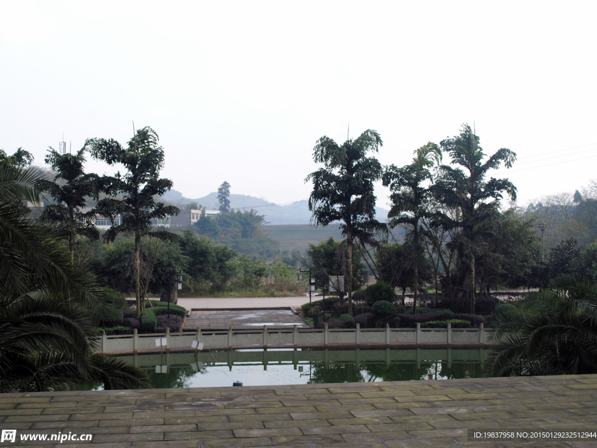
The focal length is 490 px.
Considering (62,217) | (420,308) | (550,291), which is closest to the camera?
(550,291)

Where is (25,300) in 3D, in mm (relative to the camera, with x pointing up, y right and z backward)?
(-933, -3336, -5863)

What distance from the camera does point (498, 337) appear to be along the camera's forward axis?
31.7 feet

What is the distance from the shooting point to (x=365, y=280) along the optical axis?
32.2m

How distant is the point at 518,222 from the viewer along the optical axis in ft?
93.7

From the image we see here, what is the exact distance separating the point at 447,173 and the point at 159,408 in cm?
2332

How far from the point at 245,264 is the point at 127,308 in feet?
62.0

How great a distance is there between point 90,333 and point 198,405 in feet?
10.7

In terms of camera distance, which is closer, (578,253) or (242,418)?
(242,418)

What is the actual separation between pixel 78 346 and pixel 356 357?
13.7 meters

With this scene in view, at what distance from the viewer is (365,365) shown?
17.2 metres

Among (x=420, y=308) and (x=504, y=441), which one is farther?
(x=420, y=308)

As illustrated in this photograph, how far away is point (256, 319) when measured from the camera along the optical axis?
26.8 metres

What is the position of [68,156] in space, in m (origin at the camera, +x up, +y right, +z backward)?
(2.92, -9.93, -20.70)

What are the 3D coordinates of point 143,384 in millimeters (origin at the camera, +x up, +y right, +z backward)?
(-2485, -2410, -7469)

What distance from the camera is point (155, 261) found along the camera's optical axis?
27.7m

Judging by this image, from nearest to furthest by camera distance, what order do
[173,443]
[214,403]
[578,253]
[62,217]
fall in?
[173,443] → [214,403] → [62,217] → [578,253]

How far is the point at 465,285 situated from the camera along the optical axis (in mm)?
26499

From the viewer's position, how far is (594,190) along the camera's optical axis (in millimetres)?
59161

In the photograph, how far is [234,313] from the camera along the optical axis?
29657 mm

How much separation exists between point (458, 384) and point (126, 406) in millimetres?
3053

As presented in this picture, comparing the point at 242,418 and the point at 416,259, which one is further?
the point at 416,259

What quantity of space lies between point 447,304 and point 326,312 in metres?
6.59
